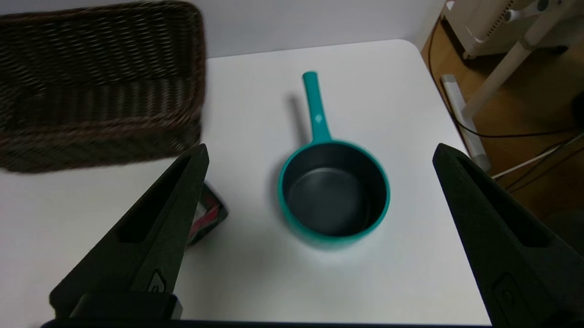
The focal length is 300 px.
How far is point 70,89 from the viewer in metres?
0.433

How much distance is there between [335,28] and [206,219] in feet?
1.137

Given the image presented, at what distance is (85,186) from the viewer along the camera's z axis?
0.364 metres

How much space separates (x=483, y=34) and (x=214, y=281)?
146.8 centimetres

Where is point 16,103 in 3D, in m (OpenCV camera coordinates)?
(-0.389, -0.090, 0.413)

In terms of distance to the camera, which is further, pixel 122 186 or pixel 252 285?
pixel 122 186

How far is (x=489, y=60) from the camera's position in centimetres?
146.1

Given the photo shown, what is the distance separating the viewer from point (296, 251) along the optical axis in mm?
338

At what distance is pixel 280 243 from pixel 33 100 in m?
0.409

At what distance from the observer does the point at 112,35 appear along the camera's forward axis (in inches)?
15.13

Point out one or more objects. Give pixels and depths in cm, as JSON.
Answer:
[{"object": "basket", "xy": [91, 104], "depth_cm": 42.2}, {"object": "saucepan", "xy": [335, 195], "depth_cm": 36.2}]

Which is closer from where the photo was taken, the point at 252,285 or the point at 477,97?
the point at 252,285

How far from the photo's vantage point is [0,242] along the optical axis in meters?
0.329

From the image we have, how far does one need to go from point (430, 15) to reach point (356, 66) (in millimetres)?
144

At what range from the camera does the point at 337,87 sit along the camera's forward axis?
0.450 meters

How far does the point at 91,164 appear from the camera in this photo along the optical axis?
36.7cm

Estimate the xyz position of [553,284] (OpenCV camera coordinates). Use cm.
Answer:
(5.9, 2.6, 6.7)

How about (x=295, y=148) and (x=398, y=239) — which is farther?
(x=295, y=148)
